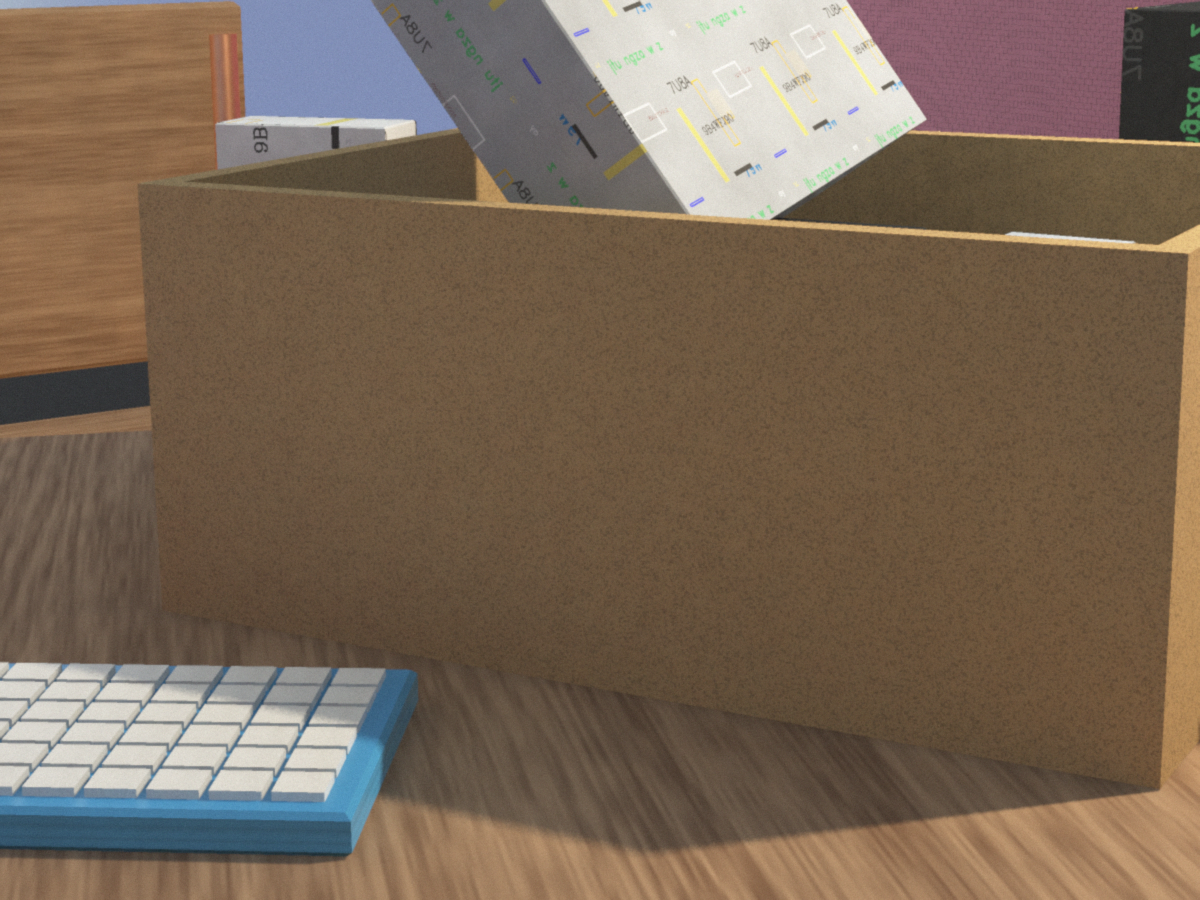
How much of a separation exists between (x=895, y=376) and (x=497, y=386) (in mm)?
151

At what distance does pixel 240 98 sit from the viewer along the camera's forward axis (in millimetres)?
2207

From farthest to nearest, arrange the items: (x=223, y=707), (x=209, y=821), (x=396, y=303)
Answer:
(x=396, y=303) → (x=223, y=707) → (x=209, y=821)

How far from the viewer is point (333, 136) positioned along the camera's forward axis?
109.3 cm

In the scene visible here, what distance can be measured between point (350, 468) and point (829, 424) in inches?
7.69

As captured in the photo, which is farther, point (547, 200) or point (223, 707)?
point (547, 200)

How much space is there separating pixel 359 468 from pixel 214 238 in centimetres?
10.3

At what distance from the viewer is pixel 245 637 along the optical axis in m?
0.868

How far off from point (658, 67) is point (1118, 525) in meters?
0.247

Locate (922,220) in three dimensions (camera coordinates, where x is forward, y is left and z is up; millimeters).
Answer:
(1015, -145, 103)

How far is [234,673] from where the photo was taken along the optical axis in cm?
77.7

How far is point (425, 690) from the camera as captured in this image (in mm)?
808

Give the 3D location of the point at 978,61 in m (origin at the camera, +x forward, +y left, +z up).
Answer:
(5.099, -0.853, 0.876)

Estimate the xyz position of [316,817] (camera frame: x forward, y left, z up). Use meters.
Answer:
(0.666, 0.083, -0.108)

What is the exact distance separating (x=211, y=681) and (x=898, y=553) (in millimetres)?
236

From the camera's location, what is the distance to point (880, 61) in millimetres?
954

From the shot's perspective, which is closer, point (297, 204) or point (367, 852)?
point (367, 852)

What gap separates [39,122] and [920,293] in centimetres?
154.8

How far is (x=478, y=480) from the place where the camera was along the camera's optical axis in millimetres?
812

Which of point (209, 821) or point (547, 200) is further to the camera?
point (547, 200)

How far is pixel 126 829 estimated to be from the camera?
670mm

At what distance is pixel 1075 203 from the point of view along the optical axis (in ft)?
3.214

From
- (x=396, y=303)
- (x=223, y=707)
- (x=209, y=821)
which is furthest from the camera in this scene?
(x=396, y=303)
